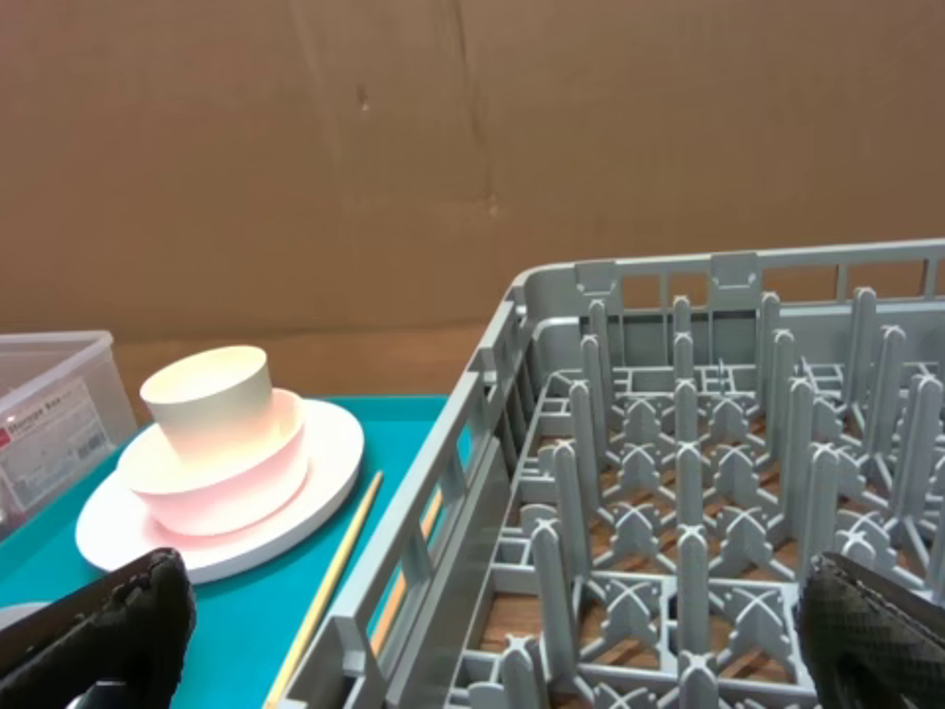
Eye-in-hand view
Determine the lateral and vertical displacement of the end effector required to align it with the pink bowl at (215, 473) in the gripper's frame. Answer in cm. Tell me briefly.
Move 17.5 cm to the left and 16.4 cm down.
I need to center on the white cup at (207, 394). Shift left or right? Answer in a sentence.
To grasp the white cup at (207, 394), the jaws have to slide left.
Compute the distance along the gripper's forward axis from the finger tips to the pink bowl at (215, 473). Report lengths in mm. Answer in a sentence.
The pink bowl at (215, 473) lies ahead of the gripper tips, along the gripper axis, by 258 mm.
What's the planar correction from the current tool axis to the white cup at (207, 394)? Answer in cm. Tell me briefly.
Move 17.4 cm to the left and 11.3 cm down.
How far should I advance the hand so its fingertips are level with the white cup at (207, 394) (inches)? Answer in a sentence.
In the pointing direction, the distance still to close between the jaws and the white cup at (207, 394) is 10.5 in.
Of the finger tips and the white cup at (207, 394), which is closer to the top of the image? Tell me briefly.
The white cup at (207, 394) is nearer the top of the image than the finger tips.
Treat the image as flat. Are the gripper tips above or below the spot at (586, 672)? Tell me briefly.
In the image, the gripper tips are above the spot at (586, 672).
